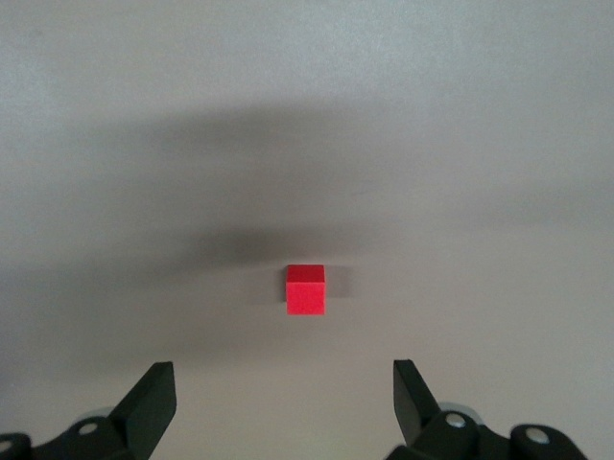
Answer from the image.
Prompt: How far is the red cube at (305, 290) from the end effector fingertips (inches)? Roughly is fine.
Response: 7

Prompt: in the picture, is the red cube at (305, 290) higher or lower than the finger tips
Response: higher

